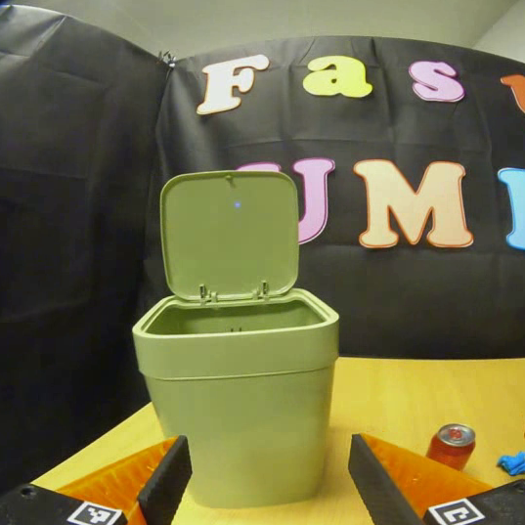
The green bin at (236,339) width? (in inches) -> My estimate is 7.5 in.
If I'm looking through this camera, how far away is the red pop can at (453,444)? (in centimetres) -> It's 29.2 cm away.
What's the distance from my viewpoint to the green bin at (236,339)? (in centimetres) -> Approximately 26.7 cm.
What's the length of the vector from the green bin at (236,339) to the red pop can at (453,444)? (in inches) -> Estimated: 11.7 in.
